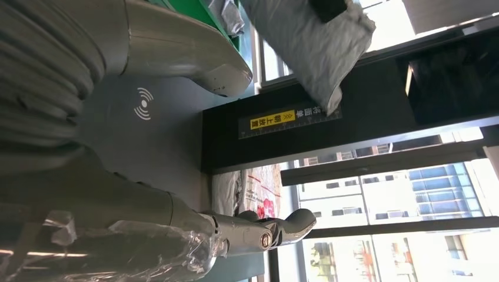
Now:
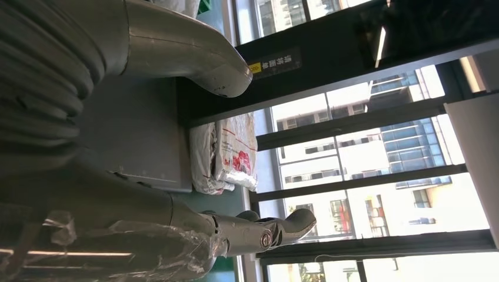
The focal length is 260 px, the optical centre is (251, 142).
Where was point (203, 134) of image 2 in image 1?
[228, 183]
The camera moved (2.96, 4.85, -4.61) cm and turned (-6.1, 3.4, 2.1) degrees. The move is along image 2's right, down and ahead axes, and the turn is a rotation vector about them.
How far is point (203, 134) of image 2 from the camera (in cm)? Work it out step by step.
In image 1: (228, 183)
Lens distortion: small
Without the rotation = (228, 183) rotated by (6.1, -3.4, -2.1) degrees = (214, 156)
Shift in y = 156 - 134 = 22 px
Pixels from centre = 156 - 142 = 14 px
Depth = (focal length · move down - pixels from centre · move ahead) / shift = (260 · 4.85 - 14 · (-4.61)) / 22 = (1261 - (-64.54)) / 22 = 1325.54 / 22 = 60.3 cm
